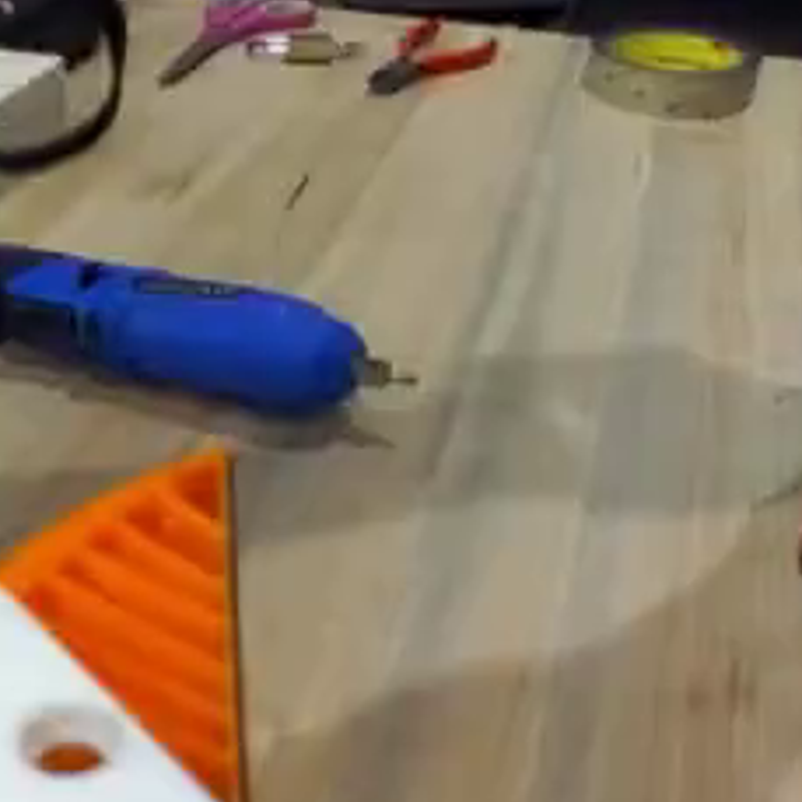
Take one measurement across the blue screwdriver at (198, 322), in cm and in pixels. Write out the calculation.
Actual span: about 4.3 cm
Opposite edges: (183, 387), (209, 282)
Apparent span = sqrt((209 - 183)^2 + (387 - 282)^2) = 108 px
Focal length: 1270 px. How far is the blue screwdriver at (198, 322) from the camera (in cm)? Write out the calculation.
Depth = focal length * actual span / apparent span = 1270 * 4.3 / 108 = 50.6 cm
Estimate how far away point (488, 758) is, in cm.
36.5
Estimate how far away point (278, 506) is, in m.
0.463
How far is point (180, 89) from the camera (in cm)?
83.3
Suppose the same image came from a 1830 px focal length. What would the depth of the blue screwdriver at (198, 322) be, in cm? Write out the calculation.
Depth = focal length * actual span / apparent span = 1830 * 4.3 / 108 = 72.9 cm
